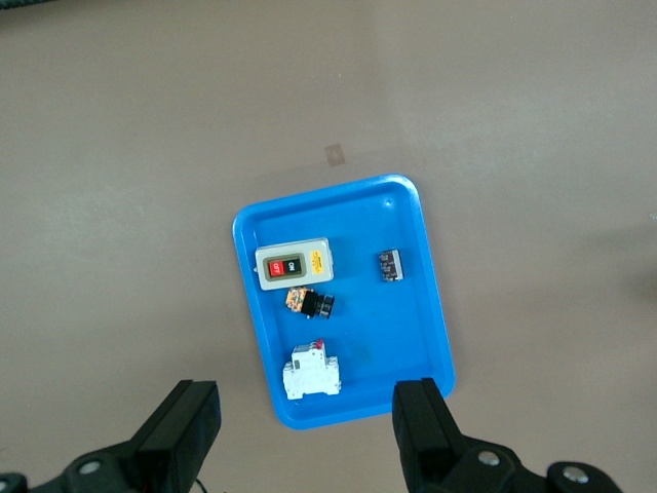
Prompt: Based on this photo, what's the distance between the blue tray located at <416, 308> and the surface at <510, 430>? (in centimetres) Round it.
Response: 24 cm.

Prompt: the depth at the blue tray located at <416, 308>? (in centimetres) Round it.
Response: 58 cm.

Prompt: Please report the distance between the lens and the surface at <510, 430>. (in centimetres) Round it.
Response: 59 cm.

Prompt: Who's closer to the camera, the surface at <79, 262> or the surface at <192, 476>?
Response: The surface at <192, 476>.

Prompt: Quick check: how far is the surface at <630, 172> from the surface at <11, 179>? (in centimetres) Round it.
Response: 90 cm.

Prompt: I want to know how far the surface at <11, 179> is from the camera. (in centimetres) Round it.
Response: 58 cm.

